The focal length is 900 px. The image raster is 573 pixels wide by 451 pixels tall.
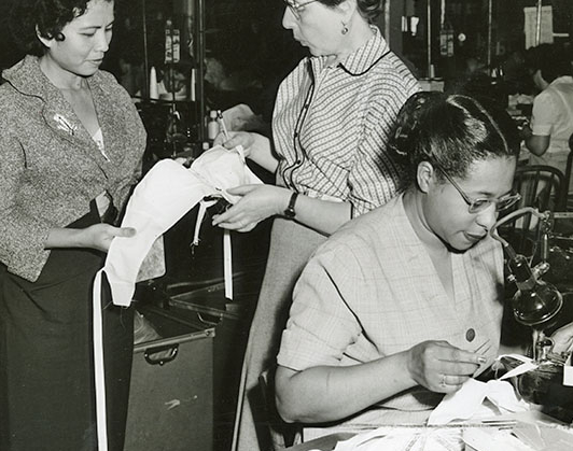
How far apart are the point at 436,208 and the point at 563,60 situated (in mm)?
5642

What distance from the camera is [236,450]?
252 centimetres

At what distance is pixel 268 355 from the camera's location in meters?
2.40

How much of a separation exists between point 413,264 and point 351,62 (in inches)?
29.6

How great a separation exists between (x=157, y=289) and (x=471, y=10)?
16.2 ft

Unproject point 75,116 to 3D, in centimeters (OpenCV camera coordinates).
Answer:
(-59, -31, 253)

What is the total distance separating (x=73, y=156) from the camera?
2510mm

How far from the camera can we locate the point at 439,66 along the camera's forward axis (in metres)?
7.37

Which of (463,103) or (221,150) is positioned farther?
(221,150)

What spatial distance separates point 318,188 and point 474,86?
13.3 feet

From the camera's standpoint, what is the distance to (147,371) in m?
3.34

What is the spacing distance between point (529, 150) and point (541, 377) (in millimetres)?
4215

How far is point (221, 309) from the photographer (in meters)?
3.66

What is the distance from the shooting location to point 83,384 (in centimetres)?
265

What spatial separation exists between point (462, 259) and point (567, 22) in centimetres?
608

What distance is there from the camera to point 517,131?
1798mm

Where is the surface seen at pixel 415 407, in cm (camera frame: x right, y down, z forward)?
(26, 37, 181)

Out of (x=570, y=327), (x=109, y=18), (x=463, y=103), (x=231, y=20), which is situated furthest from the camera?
(x=231, y=20)

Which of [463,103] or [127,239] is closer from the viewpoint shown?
[463,103]

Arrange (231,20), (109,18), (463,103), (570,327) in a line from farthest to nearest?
1. (231,20)
2. (109,18)
3. (570,327)
4. (463,103)

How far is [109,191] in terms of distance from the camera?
264 centimetres

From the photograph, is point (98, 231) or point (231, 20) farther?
point (231, 20)

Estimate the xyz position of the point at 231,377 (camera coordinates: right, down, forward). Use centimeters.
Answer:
(-22, 60, 357)
